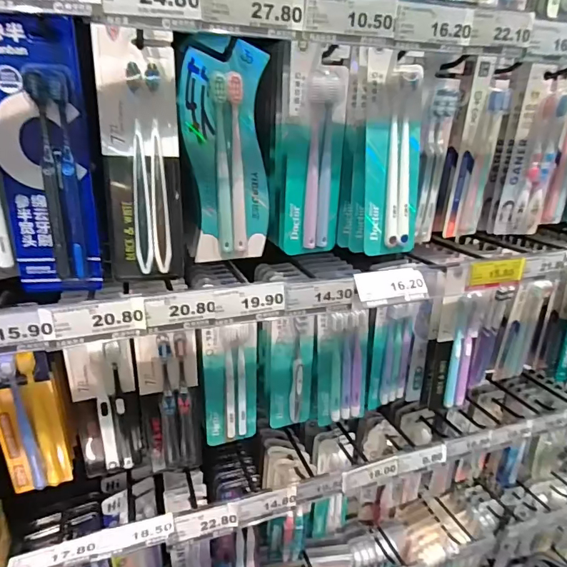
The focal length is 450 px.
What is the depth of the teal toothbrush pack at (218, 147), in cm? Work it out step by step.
Edges: (222, 35), (221, 261)
Actual span ≈ 24.0 cm
Span in pixels = sqrt((222 - 221)^2 + (261 - 35)^2) = 226 px
Depth = focal length * actual span / span in pixels = 450 * 24.0 / 226 = 47.8 cm
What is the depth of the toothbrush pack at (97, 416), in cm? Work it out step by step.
Edges: (94, 341), (118, 471)
Actual span ≈ 15.7 cm
Span in pixels = sqrt((118 - 94)^2 + (471 - 341)^2) = 132 px
Depth = focal length * actual span / span in pixels = 450 * 15.7 / 132 = 53.5 cm
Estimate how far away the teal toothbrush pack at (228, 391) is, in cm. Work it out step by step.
Edges: (229, 324), (228, 442)
Actual span ≈ 15.3 cm
Span in pixels = sqrt((229 - 228)^2 + (442 - 324)^2) = 118 px
Depth = focal length * actual span / span in pixels = 450 * 15.3 / 118 = 58.3 cm
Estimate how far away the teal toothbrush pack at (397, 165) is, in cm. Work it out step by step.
Edges: (393, 50), (389, 254)
Actual span ≈ 23.0 cm
Span in pixels = sqrt((393 - 389)^2 + (254 - 50)^2) = 204 px
Depth = focal length * actual span / span in pixels = 450 * 23.0 / 204 = 50.7 cm
